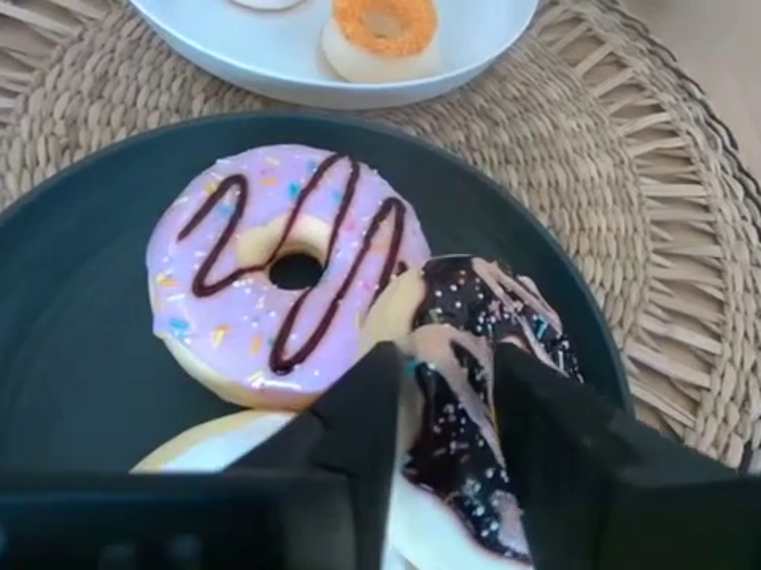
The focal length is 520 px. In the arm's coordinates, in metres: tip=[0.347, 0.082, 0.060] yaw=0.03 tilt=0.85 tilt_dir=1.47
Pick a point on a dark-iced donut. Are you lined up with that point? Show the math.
Dark-iced donut: at (477, 381)
Going straight down, the gripper lands at: (457, 371)
Gap right in the picture ≈ 0.004 m
Gap up in the picture ≈ -0.002 m
Picture right, in the arm's axes = (cos(yaw), sin(yaw)) = (cos(0.03), sin(0.03)) = (1.000, 0.030)
Picture up, in the arm's axes = (-sin(yaw), cos(yaw)) = (-0.030, 1.000)
Move = gap right · picture right + gap up · picture up = 0.004 · (1.000, 0.030) + (-0.002) · (-0.030, 1.000) = (0.004, -0.002) m
Goal = tip + move = (0.347, 0.082) + (0.004, -0.002) = (0.351, 0.080) m
Distance to move = √(0.004² + (-0.002)²) = 0.004 m
Lined up (within 0.02 m)? 0.004 < 0.02, so yes
